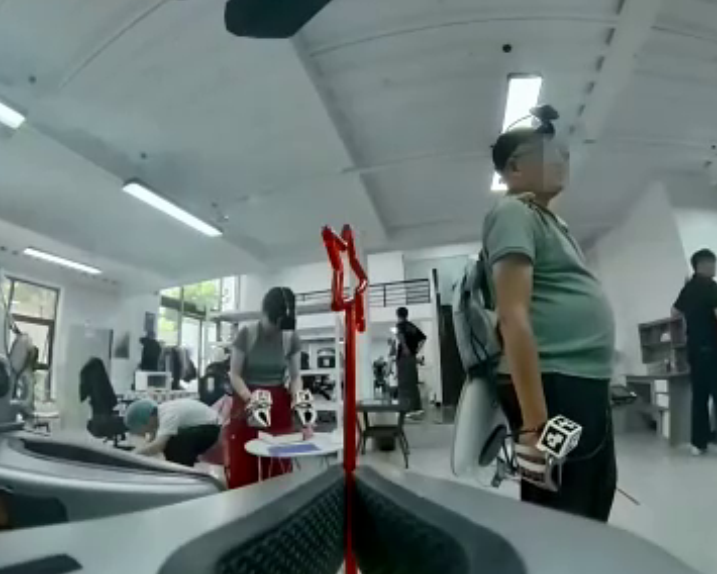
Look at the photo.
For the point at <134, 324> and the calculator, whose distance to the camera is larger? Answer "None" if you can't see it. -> None
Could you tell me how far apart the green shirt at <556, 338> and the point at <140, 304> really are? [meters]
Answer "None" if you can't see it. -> 7.26 metres
